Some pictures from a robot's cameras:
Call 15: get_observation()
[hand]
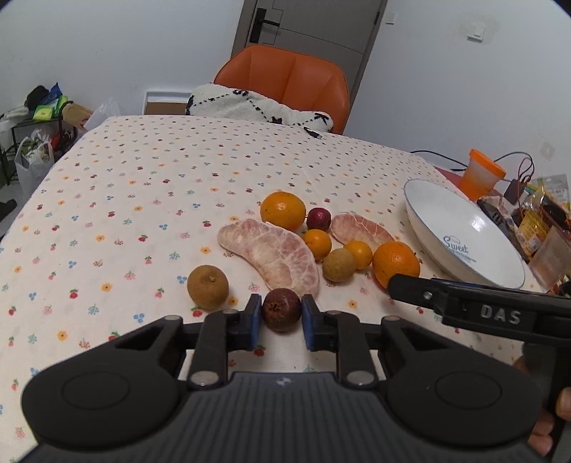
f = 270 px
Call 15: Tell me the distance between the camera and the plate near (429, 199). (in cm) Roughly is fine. 34 centimetres
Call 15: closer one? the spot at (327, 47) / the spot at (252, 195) the spot at (252, 195)
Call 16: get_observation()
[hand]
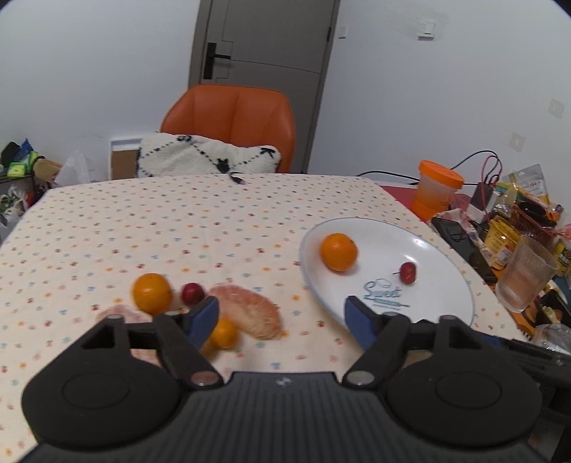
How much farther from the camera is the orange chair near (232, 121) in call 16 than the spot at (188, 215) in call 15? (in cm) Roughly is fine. 65 centimetres
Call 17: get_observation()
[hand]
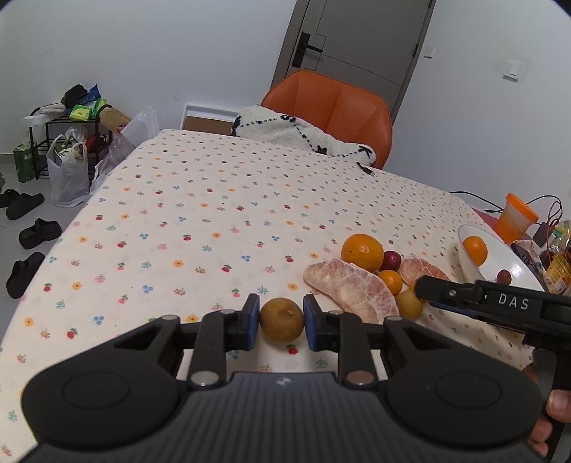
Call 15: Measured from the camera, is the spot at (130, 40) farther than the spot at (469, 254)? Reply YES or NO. YES
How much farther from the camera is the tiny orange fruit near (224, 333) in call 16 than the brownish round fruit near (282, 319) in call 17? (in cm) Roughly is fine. 6 centimetres
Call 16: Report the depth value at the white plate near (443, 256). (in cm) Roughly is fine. 30 centimetres
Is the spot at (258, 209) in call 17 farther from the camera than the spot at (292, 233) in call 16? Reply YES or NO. NO
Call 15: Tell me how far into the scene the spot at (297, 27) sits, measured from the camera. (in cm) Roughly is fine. 123 centimetres
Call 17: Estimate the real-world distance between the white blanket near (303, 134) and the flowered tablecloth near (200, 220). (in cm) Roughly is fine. 66 centimetres
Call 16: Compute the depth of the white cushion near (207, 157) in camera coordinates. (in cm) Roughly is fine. 78 centimetres
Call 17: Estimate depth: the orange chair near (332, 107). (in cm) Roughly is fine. 88 centimetres
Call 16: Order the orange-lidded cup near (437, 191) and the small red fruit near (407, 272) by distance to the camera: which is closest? the small red fruit
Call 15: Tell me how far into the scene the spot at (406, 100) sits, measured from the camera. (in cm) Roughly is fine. 120 centimetres
